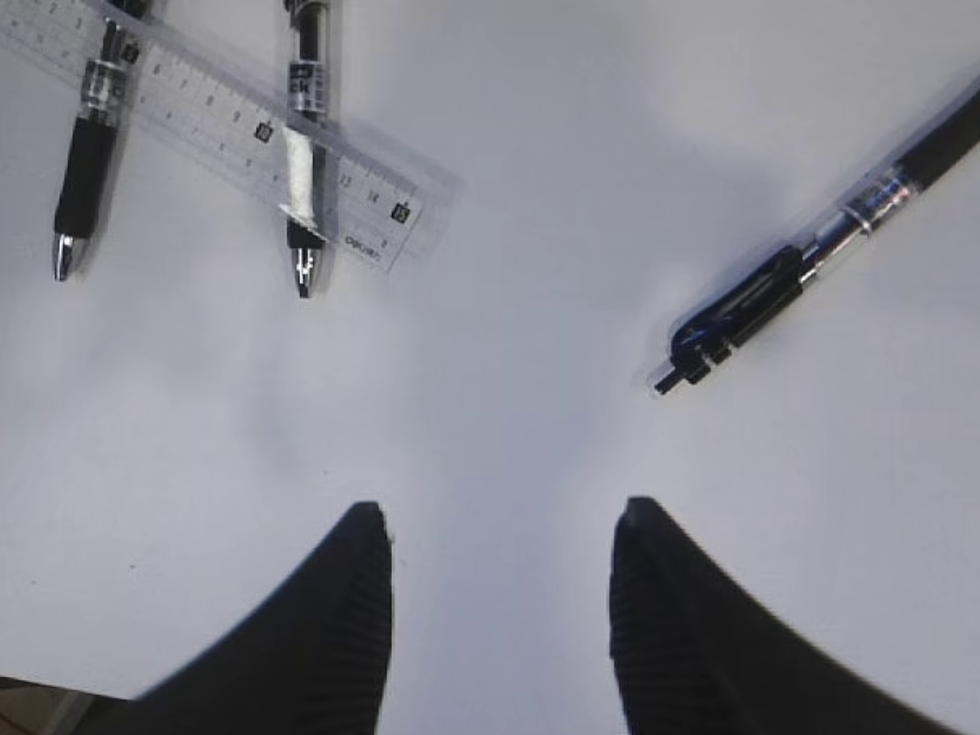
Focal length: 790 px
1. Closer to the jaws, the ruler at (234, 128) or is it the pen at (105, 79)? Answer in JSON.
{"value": "ruler"}
